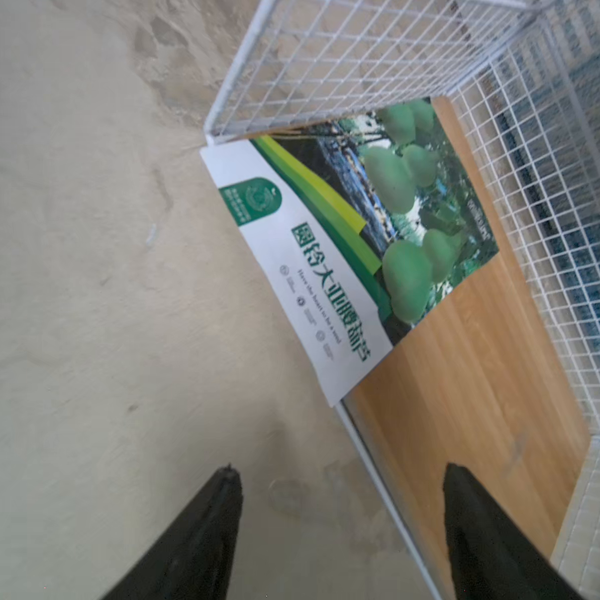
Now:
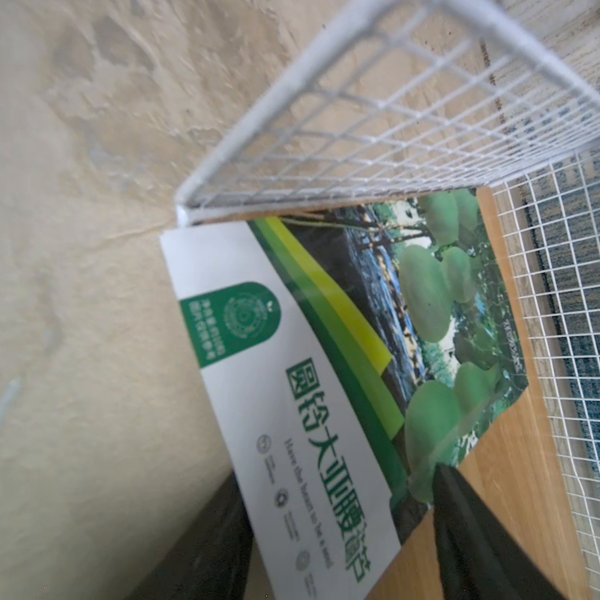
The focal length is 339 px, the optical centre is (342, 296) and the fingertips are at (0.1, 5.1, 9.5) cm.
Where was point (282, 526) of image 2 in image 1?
[304, 315]
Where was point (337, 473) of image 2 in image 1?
[336, 291]
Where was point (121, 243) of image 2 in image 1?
[190, 152]
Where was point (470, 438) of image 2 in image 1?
[445, 286]
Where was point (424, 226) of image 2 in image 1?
[383, 131]
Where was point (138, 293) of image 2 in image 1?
[204, 181]
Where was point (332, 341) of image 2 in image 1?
[320, 212]
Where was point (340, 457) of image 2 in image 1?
[337, 282]
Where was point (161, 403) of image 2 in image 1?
[228, 243]
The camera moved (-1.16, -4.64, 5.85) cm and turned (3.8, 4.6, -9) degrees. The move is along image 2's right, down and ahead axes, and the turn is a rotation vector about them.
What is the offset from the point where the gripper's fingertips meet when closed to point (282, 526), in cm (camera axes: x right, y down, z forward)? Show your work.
Match in image 1: (304, 315)
Lens distortion: small
With the camera's turn undone = (304, 315) rotated by (-3.8, -4.6, 9) degrees = (272, 330)
Disparity in y = 330 - 526 = -196 px
Pixels from centre = 330 - 296 = 34 px
Depth = (focal length × move down - pixels from centre × move ahead) / disparity = (339 × (-4.64) - 34 × 5.85) / (-196) = (-1572.96 - 198.9) / (-196) = -1771.86 / (-196) = 9.0 cm
Right of the camera ≈ -1.6 cm
Down from the camera ≈ 5.7 cm
From the fingertips = (right, down, depth) - fingertips = (-1.6, 5.7, 9.0) - (0.1, 5.1, 9.5) = (-1.7, 0.6, -0.5) cm
Between the fingers? yes
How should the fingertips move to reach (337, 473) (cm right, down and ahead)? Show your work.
Match in image 1: (336, 291)
Lens distortion: small, but non-square pixels can throw off triangulation
Depth by eye ≈ 10.2 cm
Right of the camera ≈ -0.2 cm
Down from the camera ≈ 5.0 cm
From the fingertips = (right, down, depth) - fingertips = (-0.2, 5.0, 10.2) - (0.1, 5.1, 9.5) = (-0.3, -0.1, 0.7) cm
Between the fingers? maybe
